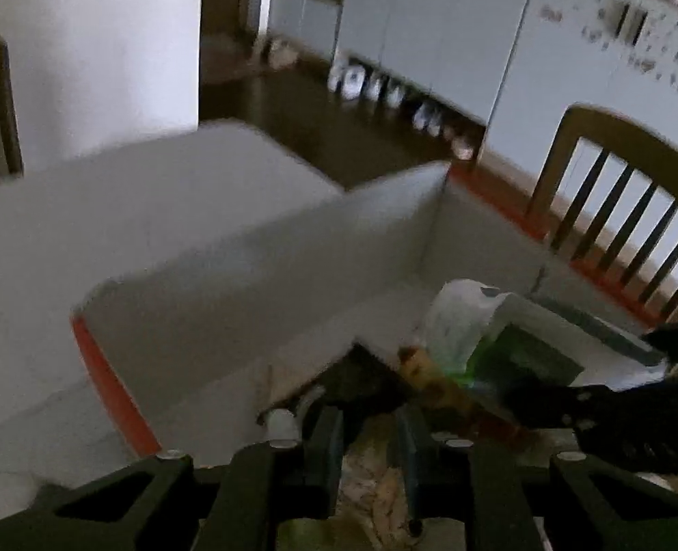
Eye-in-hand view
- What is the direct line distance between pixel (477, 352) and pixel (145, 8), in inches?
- 47.0 in
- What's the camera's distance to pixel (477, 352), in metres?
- 0.205 m
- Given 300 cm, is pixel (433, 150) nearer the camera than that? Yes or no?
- yes
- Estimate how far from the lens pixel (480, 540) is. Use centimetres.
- 6.4 cm
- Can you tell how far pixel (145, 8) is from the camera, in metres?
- 1.043 m
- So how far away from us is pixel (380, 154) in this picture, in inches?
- 83.4 in
